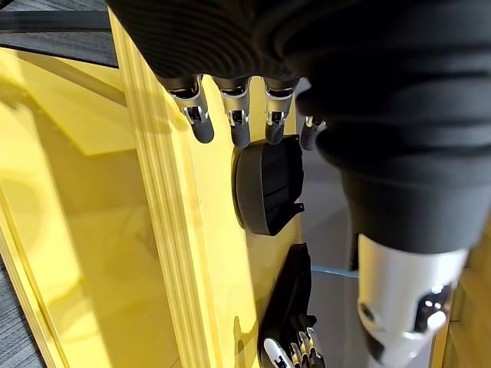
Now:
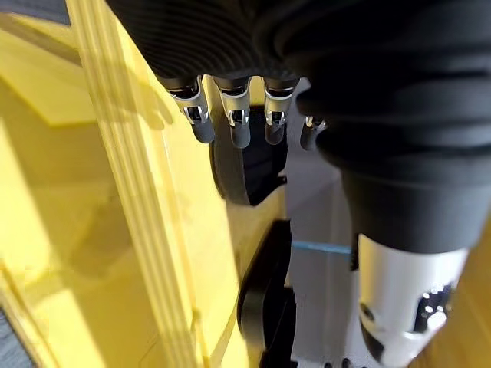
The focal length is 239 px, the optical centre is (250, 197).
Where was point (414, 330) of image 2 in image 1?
on the gripper
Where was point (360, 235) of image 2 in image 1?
on the gripper
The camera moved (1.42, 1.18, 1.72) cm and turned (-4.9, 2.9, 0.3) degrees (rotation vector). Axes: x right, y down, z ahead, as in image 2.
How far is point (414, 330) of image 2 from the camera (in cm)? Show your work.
In image 1: it moves with the camera, so can't triangulate
Estimated depth ≈ 6.5 cm
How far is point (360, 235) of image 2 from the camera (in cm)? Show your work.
In image 1: it moves with the camera, so can't triangulate
Estimated depth ≈ 6.6 cm
